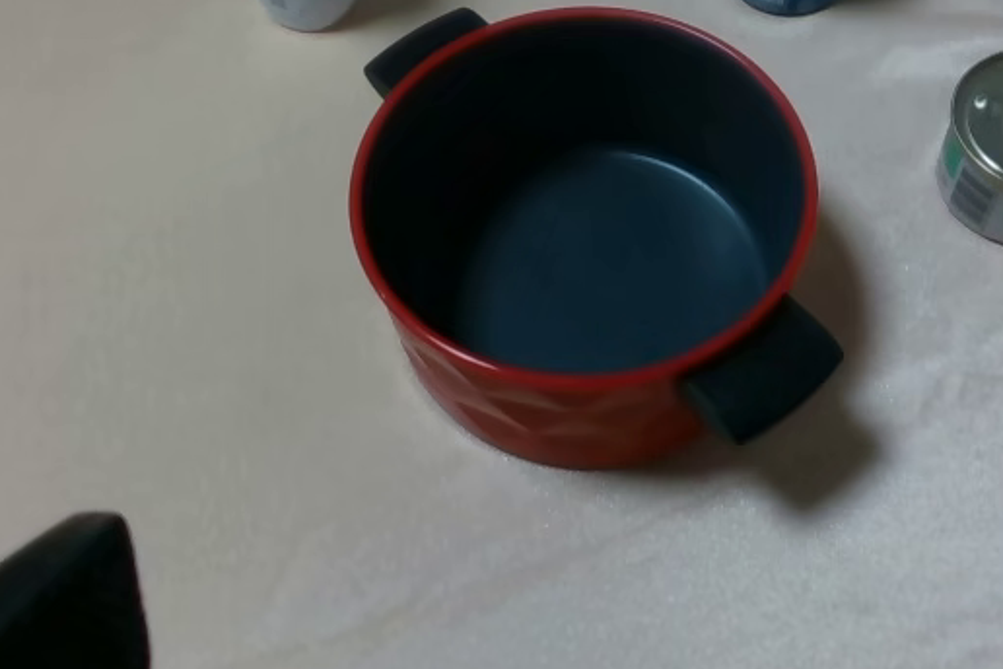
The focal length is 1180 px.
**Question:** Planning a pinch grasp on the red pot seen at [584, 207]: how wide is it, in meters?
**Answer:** 0.136 meters

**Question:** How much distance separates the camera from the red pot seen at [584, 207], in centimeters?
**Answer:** 43.8 centimeters

